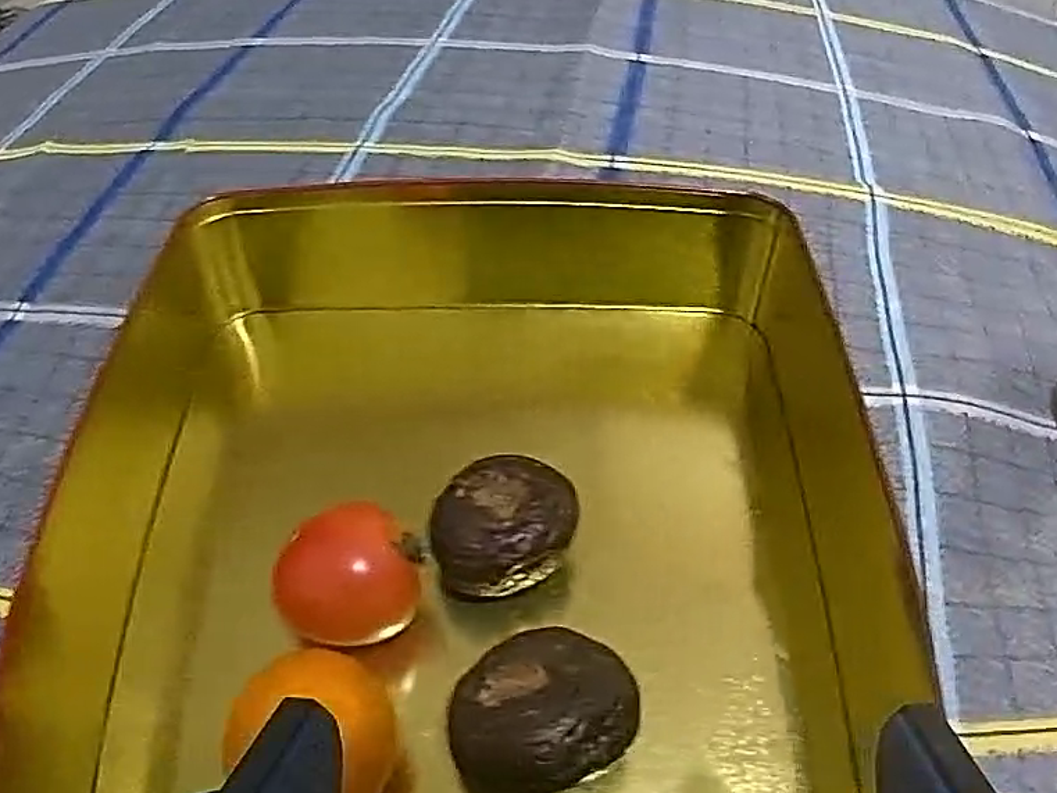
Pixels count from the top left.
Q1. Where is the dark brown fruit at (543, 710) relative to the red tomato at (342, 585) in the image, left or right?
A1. right

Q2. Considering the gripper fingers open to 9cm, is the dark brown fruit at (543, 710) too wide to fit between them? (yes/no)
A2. No.

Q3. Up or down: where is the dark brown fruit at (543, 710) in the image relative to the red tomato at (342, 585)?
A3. down

